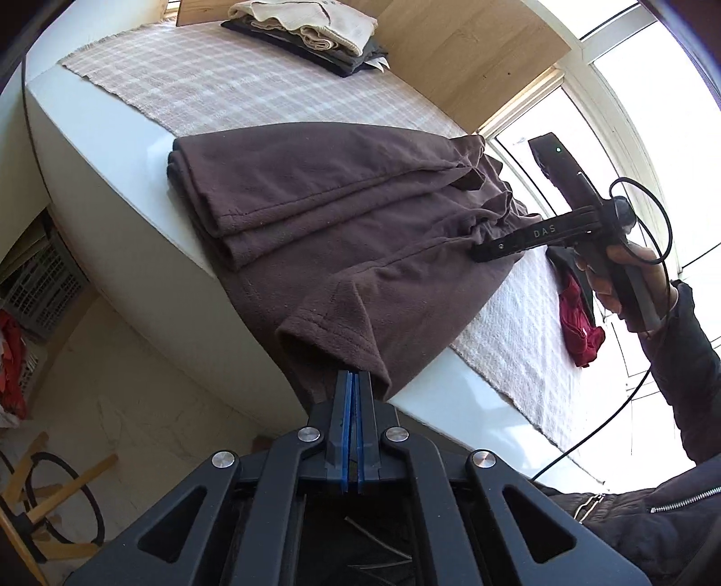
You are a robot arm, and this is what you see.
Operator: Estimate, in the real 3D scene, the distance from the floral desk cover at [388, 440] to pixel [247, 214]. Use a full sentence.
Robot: I can't spot any floral desk cover.
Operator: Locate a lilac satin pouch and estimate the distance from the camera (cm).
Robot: I can't find the lilac satin pouch in this picture.
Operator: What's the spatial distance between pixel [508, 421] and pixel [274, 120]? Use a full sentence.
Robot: Between pixel [508, 421] and pixel [274, 120], the distance is 36.8 cm.
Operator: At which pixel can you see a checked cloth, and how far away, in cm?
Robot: [216, 85], 19.4 cm
